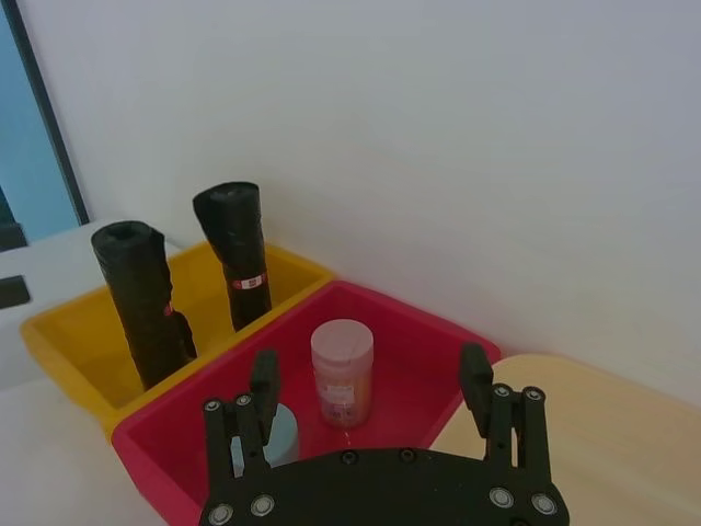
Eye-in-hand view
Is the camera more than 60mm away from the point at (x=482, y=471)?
Yep.

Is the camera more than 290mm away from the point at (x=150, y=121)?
Yep.

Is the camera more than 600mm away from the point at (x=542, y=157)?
Nope.

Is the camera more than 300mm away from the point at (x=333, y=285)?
Yep.

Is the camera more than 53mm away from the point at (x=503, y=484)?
Yep.

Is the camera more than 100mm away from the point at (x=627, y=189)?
Yep.

